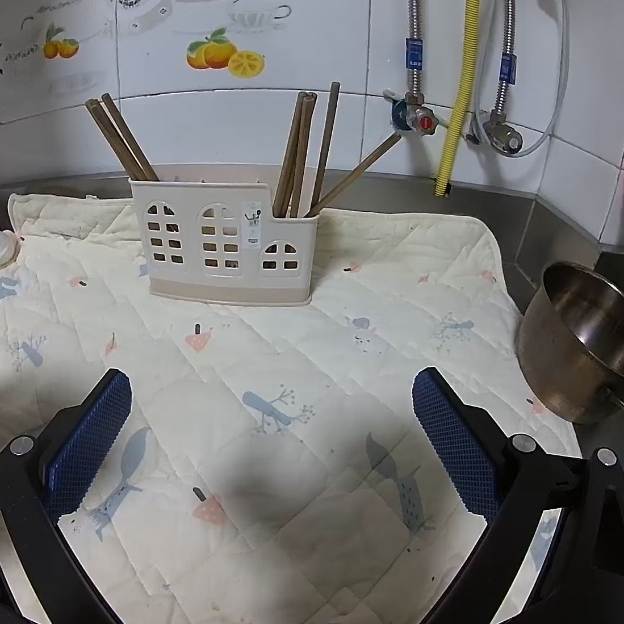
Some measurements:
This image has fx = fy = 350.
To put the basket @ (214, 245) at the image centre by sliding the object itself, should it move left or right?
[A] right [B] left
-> [A]
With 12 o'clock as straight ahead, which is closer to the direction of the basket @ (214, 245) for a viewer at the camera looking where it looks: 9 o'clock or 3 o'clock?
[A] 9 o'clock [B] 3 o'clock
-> [A]
